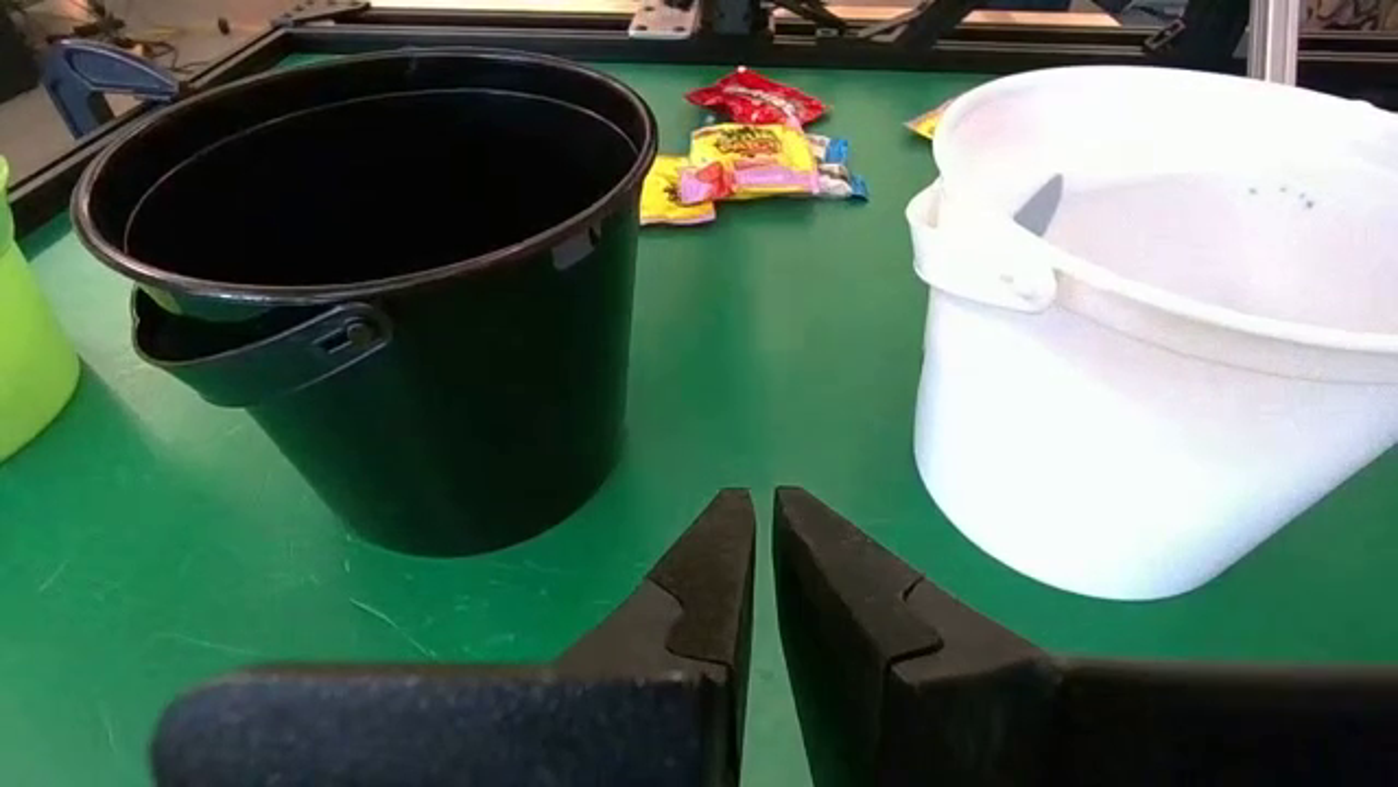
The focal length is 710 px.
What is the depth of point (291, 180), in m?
0.24
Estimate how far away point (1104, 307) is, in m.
0.15
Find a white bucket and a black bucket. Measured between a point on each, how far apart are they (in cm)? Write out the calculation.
White bucket: pixel (1158, 307), depth ≈ 14.0 cm
Black bucket: pixel (392, 287), depth ≈ 14.0 cm
Gap across the image ≈ 15.3 cm
Depth gap = 14.0 - 14.0 = 0.0 cm
Distance = √(gap across the image² + depth gap²) = √(15.3² + 0.0²) = 15.3 cm
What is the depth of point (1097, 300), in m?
0.15
